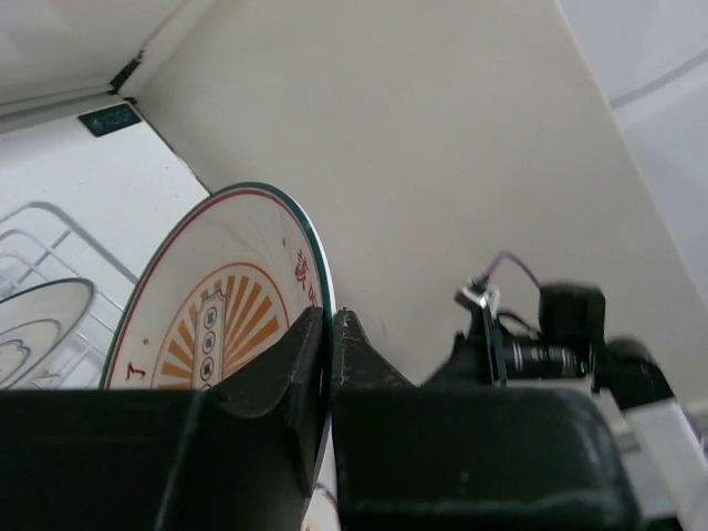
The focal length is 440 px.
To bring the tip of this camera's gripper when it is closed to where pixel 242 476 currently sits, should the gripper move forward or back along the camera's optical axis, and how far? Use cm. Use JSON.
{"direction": "back", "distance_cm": 9.7}

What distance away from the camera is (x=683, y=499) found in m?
0.492

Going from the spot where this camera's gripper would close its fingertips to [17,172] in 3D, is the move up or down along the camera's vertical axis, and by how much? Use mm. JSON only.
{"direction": "up", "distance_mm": 123}

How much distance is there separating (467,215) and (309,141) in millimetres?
289

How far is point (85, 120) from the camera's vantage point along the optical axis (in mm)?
577

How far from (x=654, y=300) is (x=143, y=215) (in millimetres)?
824

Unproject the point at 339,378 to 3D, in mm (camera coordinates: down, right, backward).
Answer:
(22, -1, -86)

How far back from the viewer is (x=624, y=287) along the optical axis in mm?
734

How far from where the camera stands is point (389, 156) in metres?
0.700

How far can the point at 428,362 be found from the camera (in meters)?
0.900

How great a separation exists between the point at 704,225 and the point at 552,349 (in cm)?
58.5

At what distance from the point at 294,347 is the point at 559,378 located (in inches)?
18.59

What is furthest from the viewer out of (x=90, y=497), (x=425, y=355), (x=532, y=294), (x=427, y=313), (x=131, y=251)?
(x=425, y=355)

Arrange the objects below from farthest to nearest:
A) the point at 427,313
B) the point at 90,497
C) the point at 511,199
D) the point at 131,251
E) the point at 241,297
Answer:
1. the point at 427,313
2. the point at 511,199
3. the point at 131,251
4. the point at 241,297
5. the point at 90,497

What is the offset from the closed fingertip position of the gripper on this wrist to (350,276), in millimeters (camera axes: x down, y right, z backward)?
(-5, 14, -678)

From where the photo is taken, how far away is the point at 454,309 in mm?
824

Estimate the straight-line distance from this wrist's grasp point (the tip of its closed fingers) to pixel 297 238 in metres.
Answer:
0.041

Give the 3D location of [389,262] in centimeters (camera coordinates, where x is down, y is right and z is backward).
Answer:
(-1.3, 8.1, -79.8)

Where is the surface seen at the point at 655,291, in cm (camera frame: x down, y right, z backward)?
(3.7, 52.4, -72.6)

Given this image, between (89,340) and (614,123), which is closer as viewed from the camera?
(89,340)

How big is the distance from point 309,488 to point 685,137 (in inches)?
38.61

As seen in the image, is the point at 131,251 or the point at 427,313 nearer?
the point at 131,251

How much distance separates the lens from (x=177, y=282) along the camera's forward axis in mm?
233

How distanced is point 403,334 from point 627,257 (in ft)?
1.361

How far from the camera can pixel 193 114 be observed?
2.372 feet

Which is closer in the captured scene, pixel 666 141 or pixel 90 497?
pixel 90 497

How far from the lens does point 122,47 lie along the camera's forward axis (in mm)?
579
